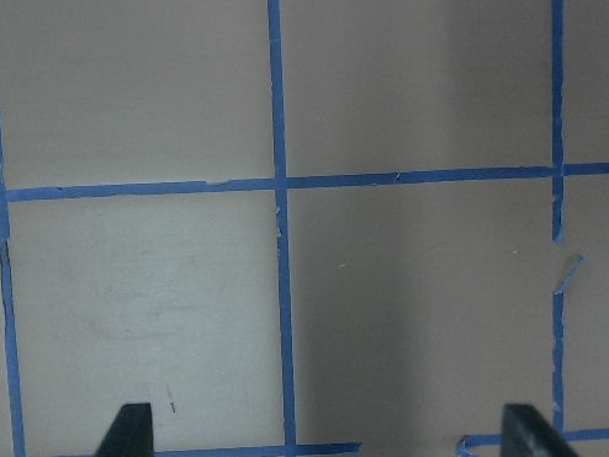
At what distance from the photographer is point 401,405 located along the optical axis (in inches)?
20.46

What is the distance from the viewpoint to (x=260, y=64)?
0.483m

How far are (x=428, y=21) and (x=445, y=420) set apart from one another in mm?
351

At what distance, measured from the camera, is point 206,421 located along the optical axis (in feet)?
1.679

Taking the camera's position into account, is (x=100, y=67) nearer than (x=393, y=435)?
Yes

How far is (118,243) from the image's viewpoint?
1.613ft

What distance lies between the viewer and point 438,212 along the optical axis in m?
0.504

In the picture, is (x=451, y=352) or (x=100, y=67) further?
(x=451, y=352)

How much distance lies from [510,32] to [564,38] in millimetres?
46

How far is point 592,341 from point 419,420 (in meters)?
0.168

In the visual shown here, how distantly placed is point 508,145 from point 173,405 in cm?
37.2

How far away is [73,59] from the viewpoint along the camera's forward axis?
0.474m

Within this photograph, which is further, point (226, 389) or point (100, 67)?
point (226, 389)

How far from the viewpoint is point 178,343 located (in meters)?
0.503

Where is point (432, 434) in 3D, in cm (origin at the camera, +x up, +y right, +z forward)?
(-18.4, 11.4, 52.4)

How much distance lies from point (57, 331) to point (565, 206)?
0.458 meters

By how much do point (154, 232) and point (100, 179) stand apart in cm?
6.5

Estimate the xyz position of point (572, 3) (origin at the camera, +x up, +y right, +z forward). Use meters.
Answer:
(0.193, 0.228, 0.492)

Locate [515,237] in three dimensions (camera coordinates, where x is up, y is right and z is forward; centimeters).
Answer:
(-0.7, 18.4, 51.0)

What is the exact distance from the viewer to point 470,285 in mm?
512

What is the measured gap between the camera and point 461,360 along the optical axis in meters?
0.518
